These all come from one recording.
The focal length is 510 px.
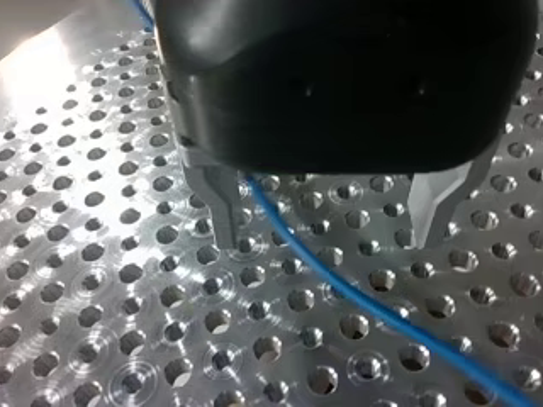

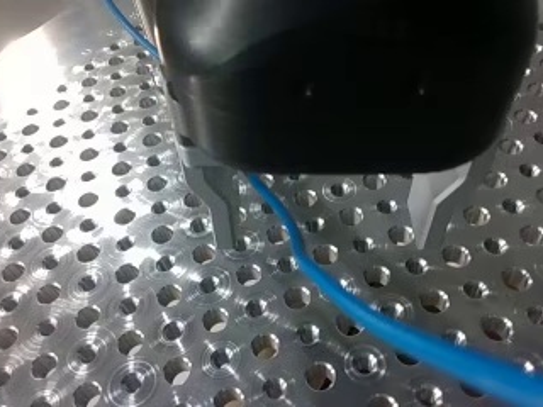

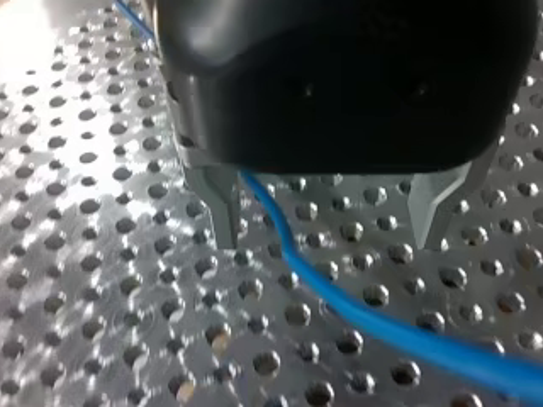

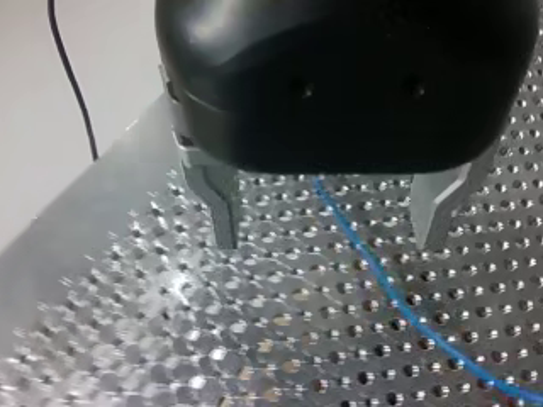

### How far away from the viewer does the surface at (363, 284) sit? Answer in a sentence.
The distance from the camera to the surface at (363, 284) comes out to 13.1 inches.

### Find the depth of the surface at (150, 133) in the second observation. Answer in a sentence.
Measured from the camera, the surface at (150, 133) in the second observation is 9.5 inches away.

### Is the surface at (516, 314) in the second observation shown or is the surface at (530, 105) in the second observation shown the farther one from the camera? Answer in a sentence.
Of the surface at (516, 314) in the second observation shown and the surface at (530, 105) in the second observation shown, the more distant from the viewpoint is the surface at (530, 105) in the second observation shown.

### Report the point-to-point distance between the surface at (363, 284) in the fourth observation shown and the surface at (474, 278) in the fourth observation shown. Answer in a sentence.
The distance from the surface at (363, 284) in the fourth observation shown to the surface at (474, 278) in the fourth observation shown is 2.9 inches.

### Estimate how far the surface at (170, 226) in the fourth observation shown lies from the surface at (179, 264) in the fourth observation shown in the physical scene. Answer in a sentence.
As the crow flies, the surface at (179, 264) in the fourth observation shown to the surface at (170, 226) in the fourth observation shown is 1.1 inches.

